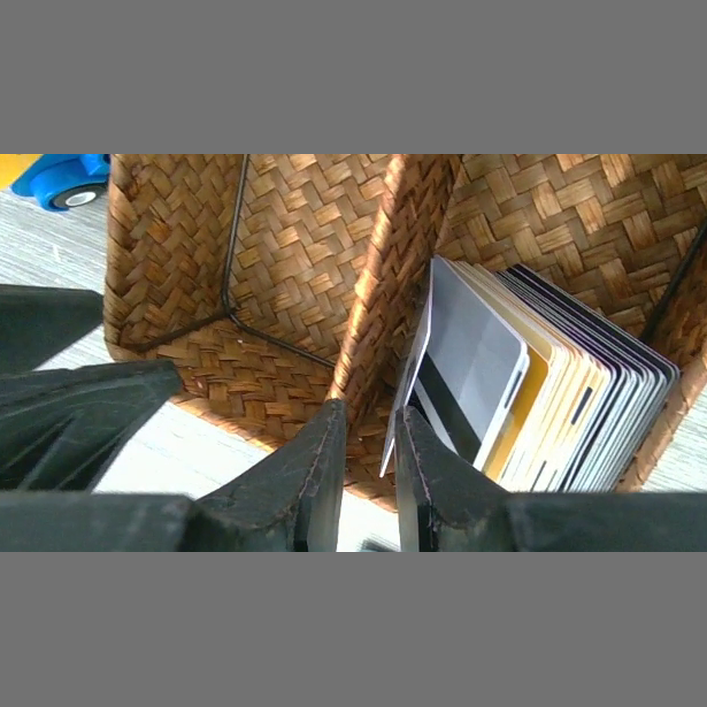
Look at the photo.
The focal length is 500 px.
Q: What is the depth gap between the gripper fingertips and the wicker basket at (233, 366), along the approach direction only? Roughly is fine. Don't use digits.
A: Two inches
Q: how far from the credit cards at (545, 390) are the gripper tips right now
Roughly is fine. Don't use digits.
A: Two inches
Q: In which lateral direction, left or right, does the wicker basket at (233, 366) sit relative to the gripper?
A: Left
